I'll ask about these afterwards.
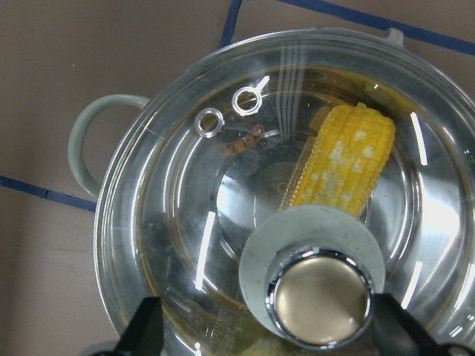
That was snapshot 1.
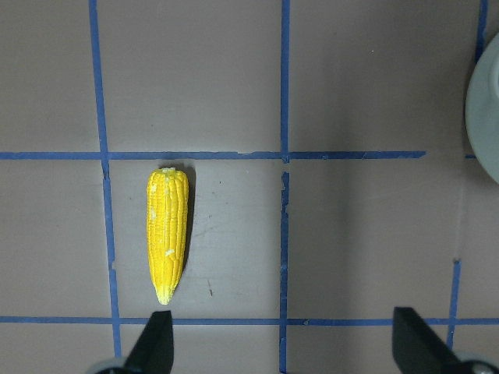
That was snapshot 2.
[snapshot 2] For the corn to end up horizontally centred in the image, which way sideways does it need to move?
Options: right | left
right
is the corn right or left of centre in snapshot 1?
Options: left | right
right
